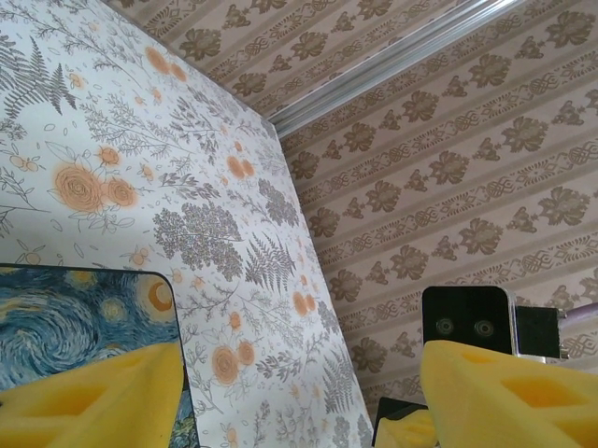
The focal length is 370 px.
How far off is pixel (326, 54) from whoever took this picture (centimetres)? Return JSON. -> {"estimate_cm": 70.4}
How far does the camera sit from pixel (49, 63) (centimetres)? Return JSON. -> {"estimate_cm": 33.3}
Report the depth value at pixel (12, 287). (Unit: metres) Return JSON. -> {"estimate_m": 0.168}
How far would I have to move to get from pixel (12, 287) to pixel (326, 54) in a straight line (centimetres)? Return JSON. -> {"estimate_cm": 67.1}
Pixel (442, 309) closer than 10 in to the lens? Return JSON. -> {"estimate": true}
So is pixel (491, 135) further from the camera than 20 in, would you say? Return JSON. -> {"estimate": true}
